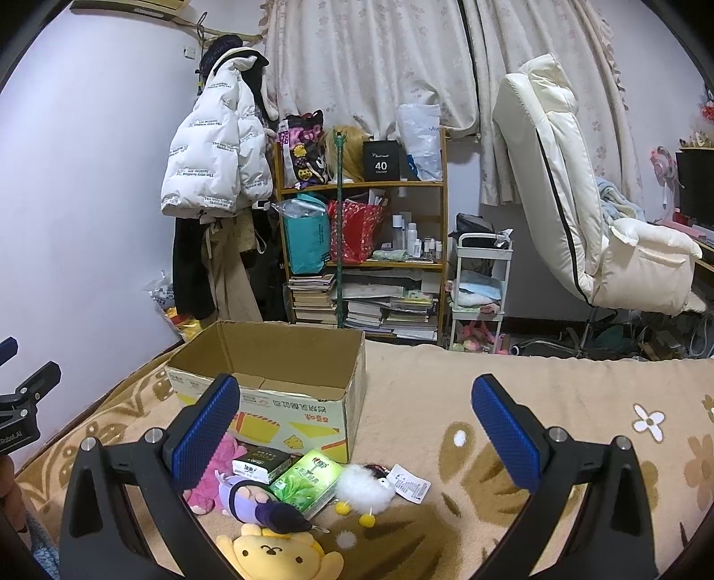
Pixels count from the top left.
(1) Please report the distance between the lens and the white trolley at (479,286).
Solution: 97.5 centimeters
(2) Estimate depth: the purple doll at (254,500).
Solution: 19.1 centimeters
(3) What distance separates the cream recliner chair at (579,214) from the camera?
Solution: 52.6 centimeters
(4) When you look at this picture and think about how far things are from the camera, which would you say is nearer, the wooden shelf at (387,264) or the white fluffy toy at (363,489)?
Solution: The white fluffy toy
